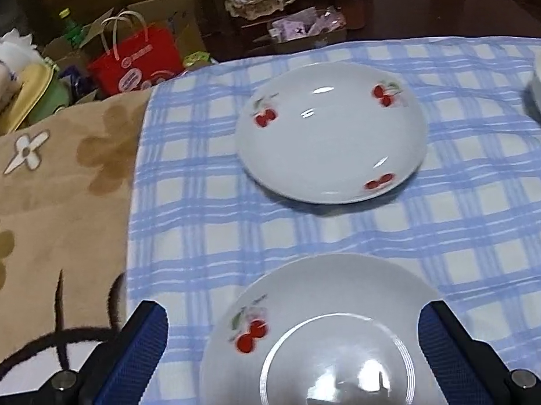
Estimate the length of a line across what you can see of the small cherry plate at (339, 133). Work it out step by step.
Physical size ≈ 18.7 cm
Edges: (236, 133), (426, 133)
Size in pixels = 426 - 236 = 190 px
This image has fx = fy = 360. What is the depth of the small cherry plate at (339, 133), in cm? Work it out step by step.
Distance from the camera = focal length · physical size / size in pixels = 360 · 18.7 / 190 = 35.4 cm
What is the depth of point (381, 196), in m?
0.312
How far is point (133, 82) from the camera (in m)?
0.846
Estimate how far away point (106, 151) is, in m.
0.384
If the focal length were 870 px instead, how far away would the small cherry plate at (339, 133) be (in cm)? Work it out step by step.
Distance from the camera = focal length · physical size / size in pixels = 870 · 18.7 / 190 = 85.6 cm
